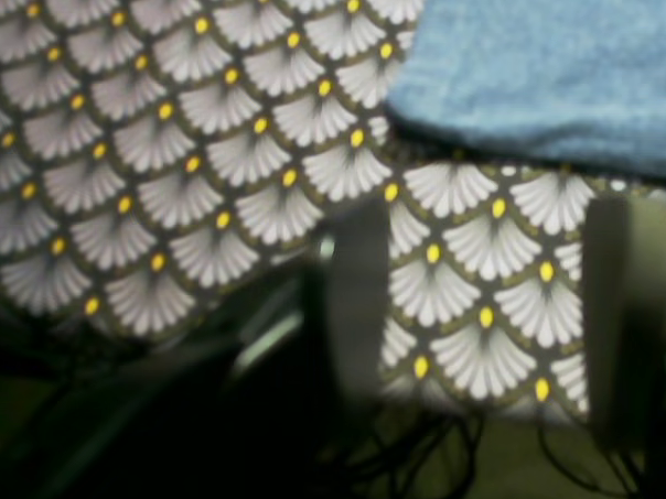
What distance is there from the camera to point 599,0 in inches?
8.64

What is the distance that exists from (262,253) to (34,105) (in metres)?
0.122

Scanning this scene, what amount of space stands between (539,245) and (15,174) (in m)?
0.201

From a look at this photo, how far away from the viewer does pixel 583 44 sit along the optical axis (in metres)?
0.215

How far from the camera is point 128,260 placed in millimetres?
238

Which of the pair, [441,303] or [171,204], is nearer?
[441,303]

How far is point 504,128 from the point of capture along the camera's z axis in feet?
0.677

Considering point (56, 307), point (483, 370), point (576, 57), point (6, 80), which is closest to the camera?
point (483, 370)

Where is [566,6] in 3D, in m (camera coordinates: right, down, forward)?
(0.090, -0.096, 0.223)

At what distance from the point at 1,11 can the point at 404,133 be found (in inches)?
7.47

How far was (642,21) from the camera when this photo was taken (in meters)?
0.210

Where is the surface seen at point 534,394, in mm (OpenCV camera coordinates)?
(62, 46, 177)

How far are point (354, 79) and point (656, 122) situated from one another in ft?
0.377

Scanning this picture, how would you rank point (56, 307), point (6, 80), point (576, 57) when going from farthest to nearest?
point (6, 80) → point (56, 307) → point (576, 57)

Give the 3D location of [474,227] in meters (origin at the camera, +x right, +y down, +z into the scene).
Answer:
(0.049, -0.008, 0.203)

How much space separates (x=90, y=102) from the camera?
27.1 cm

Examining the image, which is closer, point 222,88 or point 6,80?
point 222,88

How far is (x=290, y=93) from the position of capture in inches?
9.69

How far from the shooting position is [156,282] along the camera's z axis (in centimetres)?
23.1

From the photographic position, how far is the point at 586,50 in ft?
0.700

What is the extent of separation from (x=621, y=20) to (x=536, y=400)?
0.148 m

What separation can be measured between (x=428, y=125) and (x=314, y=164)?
0.045m

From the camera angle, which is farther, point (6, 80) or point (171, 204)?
point (6, 80)
